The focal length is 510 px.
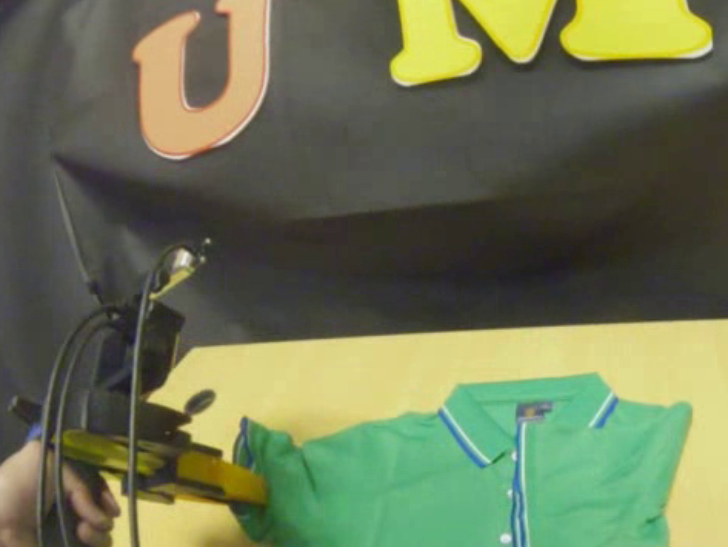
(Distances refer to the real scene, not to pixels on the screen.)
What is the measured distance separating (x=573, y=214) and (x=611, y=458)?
0.320 metres

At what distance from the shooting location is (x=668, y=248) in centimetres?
49.3

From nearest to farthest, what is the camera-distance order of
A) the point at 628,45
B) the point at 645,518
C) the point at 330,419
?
the point at 645,518
the point at 628,45
the point at 330,419

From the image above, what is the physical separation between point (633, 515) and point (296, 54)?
2.226 ft

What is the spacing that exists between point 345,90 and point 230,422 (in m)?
0.475

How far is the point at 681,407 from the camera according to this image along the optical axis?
1.171 feet

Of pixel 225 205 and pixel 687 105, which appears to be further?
pixel 225 205

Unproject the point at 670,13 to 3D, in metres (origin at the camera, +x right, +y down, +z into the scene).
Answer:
(0.248, -0.314, 0.357)

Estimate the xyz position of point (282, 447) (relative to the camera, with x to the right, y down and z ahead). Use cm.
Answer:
(-9.6, 19.3, 48.5)

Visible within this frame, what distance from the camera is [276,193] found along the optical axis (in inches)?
27.17

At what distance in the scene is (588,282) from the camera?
57.0 centimetres

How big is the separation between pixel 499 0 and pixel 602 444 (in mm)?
524

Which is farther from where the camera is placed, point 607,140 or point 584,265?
point 584,265

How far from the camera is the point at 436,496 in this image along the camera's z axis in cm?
37.9

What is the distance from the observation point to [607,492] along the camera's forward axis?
12.50 inches

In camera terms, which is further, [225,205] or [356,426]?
[225,205]

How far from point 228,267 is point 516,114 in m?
0.527

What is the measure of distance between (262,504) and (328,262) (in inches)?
15.90

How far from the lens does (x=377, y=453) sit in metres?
0.456

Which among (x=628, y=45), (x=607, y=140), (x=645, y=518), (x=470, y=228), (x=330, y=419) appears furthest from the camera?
(x=470, y=228)

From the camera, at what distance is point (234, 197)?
0.722 meters

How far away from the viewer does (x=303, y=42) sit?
57.4 centimetres

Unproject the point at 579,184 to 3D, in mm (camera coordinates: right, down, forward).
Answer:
(230, -121, 508)
